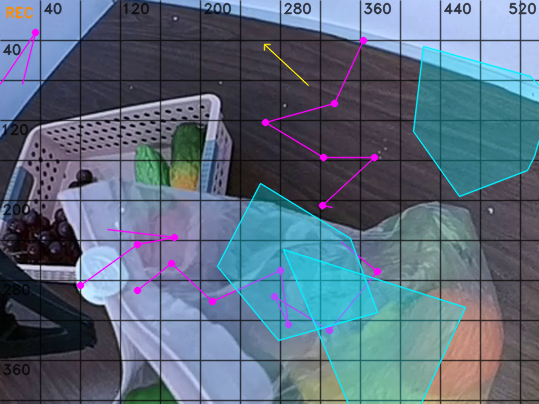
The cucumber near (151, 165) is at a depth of 20 inches.
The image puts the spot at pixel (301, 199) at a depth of 19 inches.
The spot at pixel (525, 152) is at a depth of 17 inches.
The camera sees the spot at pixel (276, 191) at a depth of 20 inches.
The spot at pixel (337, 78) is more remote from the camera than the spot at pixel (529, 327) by 7 inches.
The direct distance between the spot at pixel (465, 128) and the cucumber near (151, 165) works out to 15 inches.
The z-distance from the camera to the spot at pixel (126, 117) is 21 inches.
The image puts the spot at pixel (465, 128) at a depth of 19 inches.
